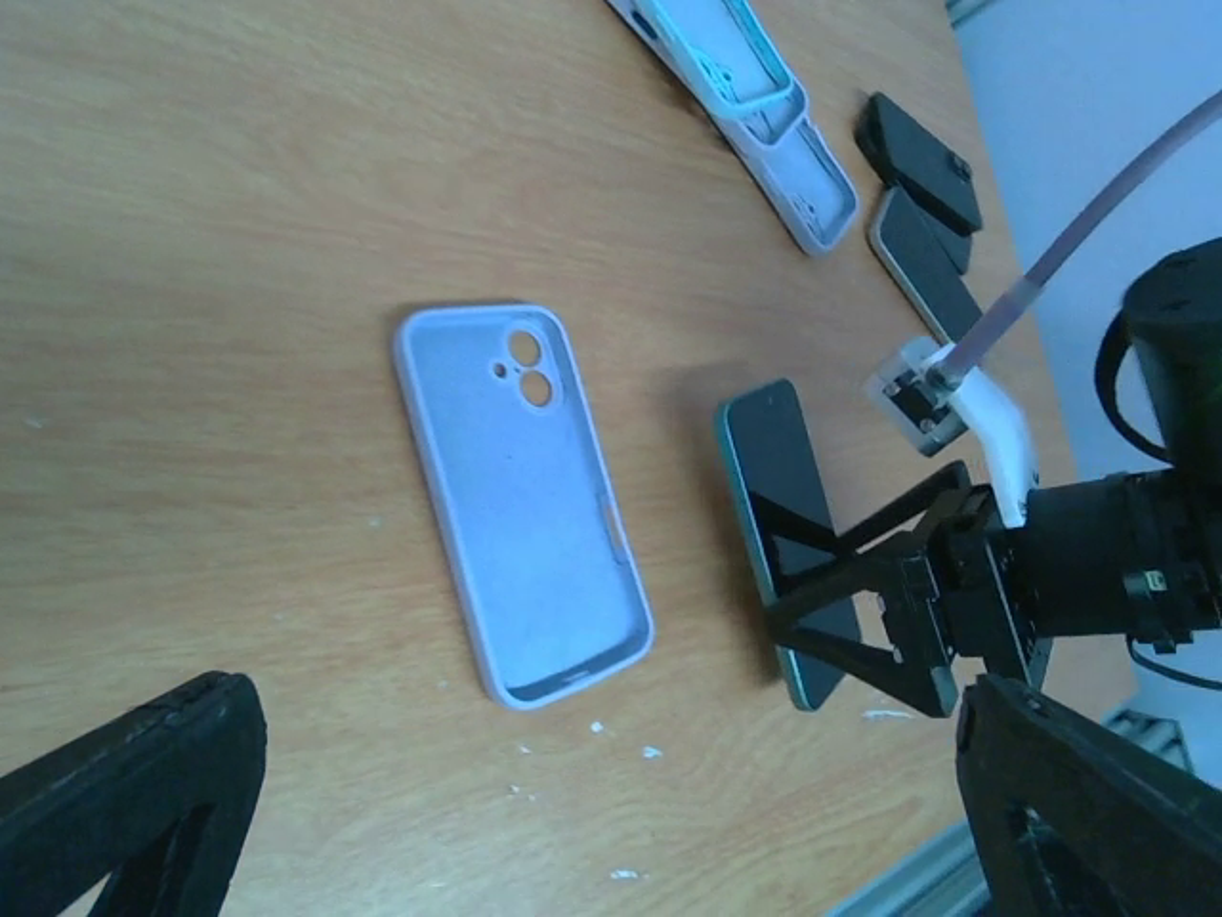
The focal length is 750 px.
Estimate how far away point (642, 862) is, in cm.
29.0
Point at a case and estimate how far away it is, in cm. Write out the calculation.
Position in the image: (516, 472)
Opposite edges: (469, 306), (578, 688)
Span in the image = √((578 − 469)² + (688 − 306)²) = 397 px
Physical span ≈ 15.2 cm
Depth = focal length × physical span / span in the image = 750 × 15.2 / 397 = 28.7 cm
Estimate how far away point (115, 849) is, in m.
0.068
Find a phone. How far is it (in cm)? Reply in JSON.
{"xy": [760, 428], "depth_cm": 34.8}
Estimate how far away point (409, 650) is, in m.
0.254
